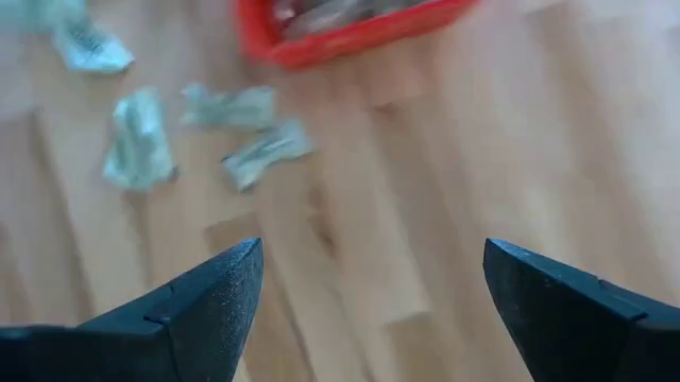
What's the range from the camera to the surface at column 169, row 50, in inches? Reply in plain English. It's 9.6 inches away.
Depth of the surface at column 524, row 219 from the viewer, in inches? Reply in plain English. Depth: 9.3 inches.
Please compute the straight-line distance between the surface at column 174, row 245 and the surface at column 71, row 197. (in inches) Reply in plain English. Just about 3.2 inches.
At what distance from the camera does the surface at column 174, row 245 appear, in inches? Reply in plain English. Roughly 9.4 inches from the viewpoint.
How far is the surface at column 273, row 176 located from the surface at column 524, row 219, in inches? Reply in plain English. My estimate is 6.9 inches.
